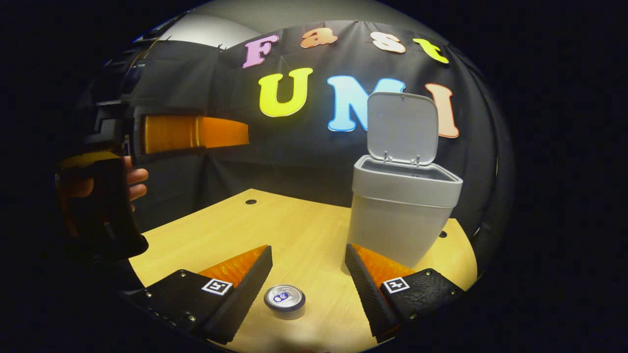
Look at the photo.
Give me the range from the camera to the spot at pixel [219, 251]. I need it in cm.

35.0 cm

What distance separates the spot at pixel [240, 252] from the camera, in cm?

36.1 cm

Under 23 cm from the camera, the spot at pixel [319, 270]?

no

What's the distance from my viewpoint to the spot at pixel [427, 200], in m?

0.184 m

